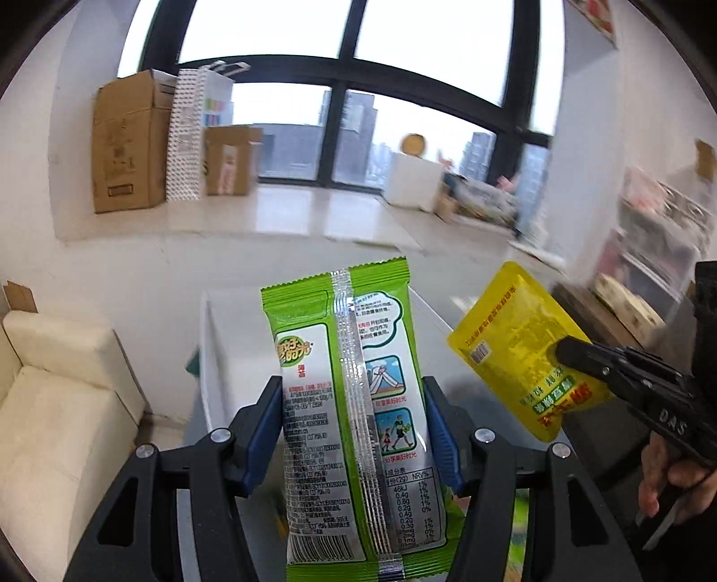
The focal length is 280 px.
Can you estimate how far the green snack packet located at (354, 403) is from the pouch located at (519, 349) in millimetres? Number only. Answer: 135
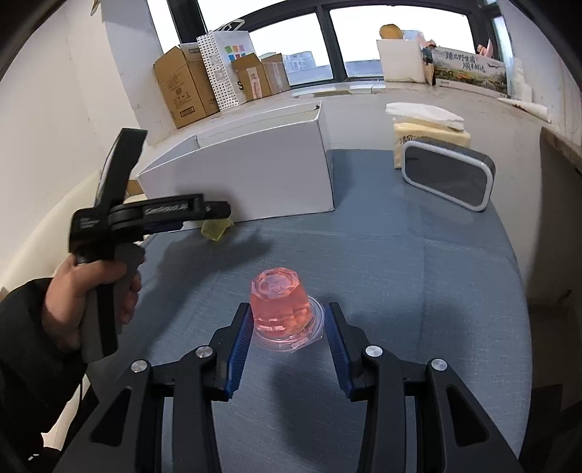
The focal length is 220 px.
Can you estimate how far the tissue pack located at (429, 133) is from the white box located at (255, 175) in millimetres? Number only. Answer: 270
